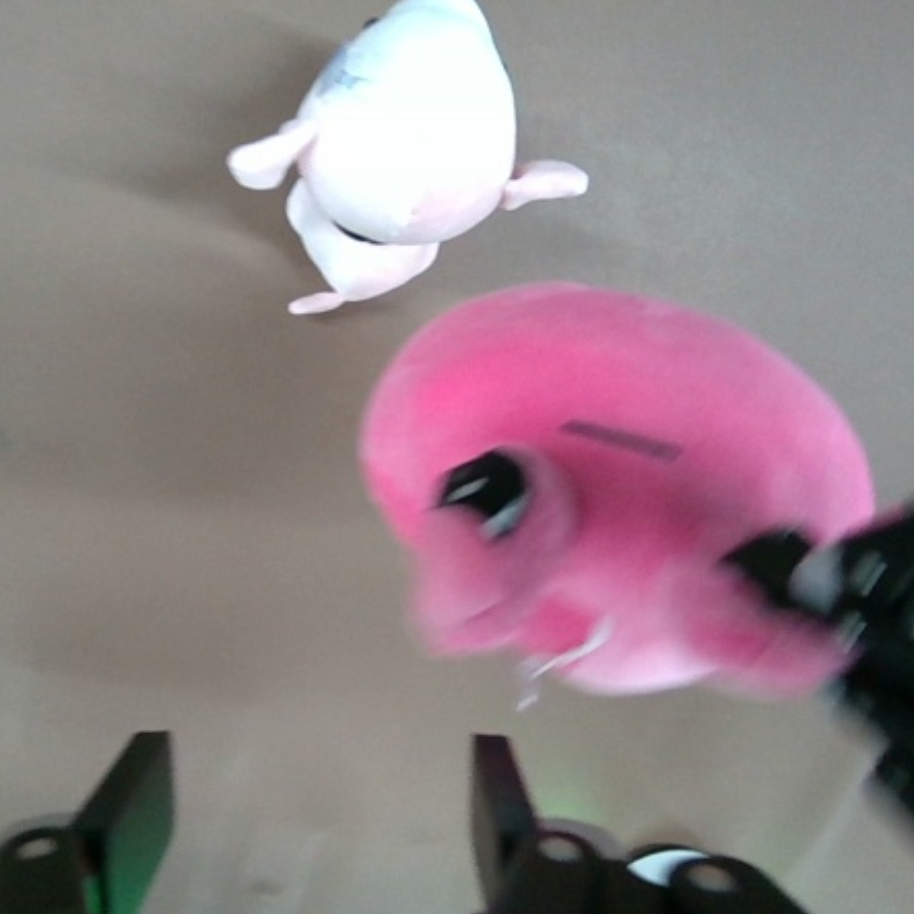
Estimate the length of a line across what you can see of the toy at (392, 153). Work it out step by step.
Actual size ~ 9.4 cm
Edges: (338, 49), (439, 244)
Apparent size = sqrt((439 - 338)**2 + (244 - 49)**2) = 220 px
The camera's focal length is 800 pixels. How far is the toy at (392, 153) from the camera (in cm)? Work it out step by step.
Depth = focal length * actual size / apparent size = 800 * 9.4 / 220 = 34.2 cm
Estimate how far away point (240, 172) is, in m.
0.348
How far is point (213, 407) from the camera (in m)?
0.534
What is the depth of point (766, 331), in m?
0.569
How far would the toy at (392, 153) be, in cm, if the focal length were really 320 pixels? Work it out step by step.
Depth = focal length * actual size / apparent size = 320 * 9.4 / 220 = 13.7 cm
